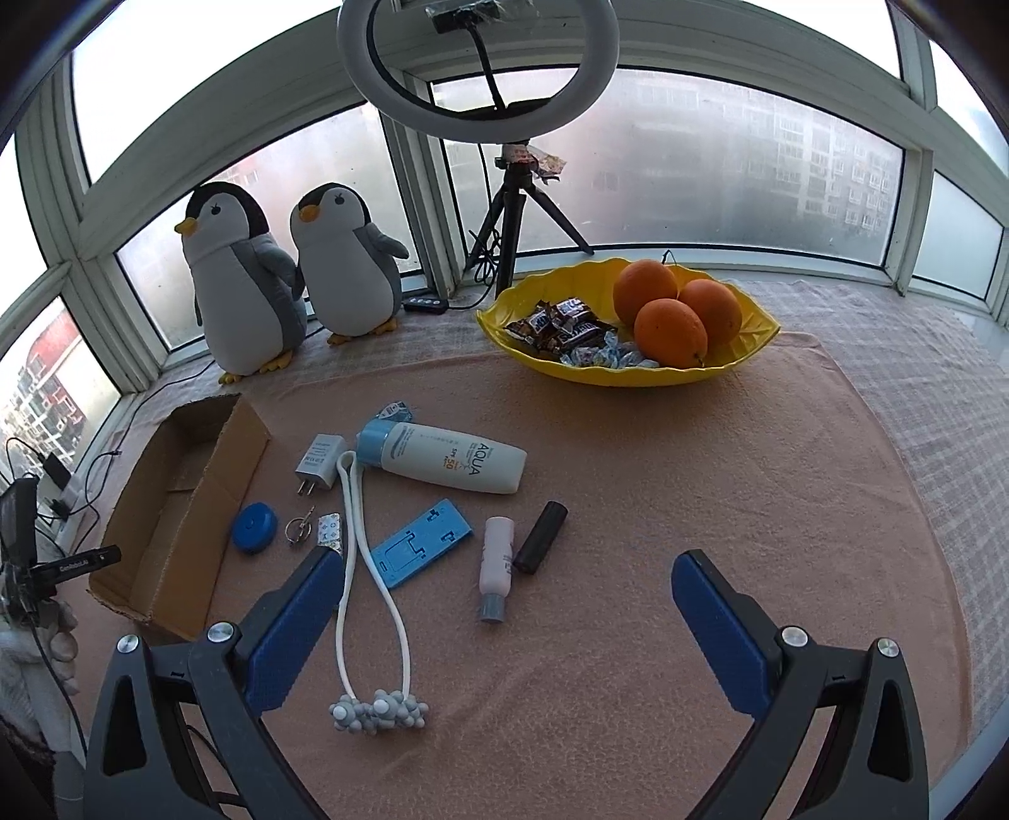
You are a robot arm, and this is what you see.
true width of the white sunscreen bottle @ <415, 451> - 43 mm
